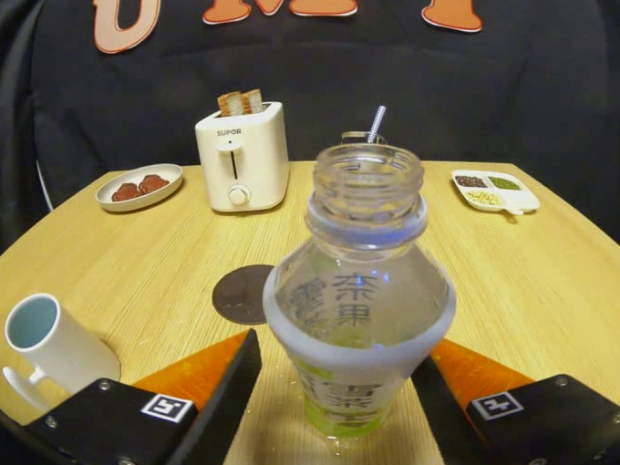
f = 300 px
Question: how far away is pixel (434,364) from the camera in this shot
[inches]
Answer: 4.2in

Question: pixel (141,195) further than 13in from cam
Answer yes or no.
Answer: yes

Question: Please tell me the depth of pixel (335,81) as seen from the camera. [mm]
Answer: 551mm

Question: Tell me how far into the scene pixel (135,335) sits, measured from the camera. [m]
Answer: 0.232m

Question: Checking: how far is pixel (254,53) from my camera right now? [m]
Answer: 0.526m

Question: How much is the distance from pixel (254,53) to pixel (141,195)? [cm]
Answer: 41.0cm

